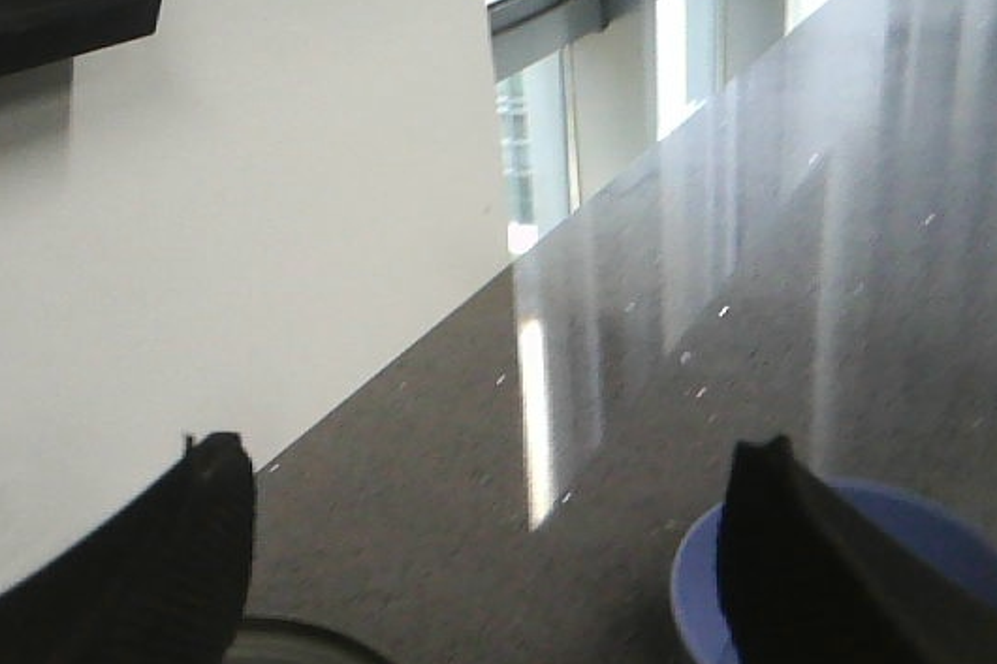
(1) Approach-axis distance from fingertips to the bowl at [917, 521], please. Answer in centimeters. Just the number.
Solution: 26.9
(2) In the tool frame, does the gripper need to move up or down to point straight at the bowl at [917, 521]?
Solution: down
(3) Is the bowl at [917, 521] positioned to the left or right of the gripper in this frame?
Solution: right
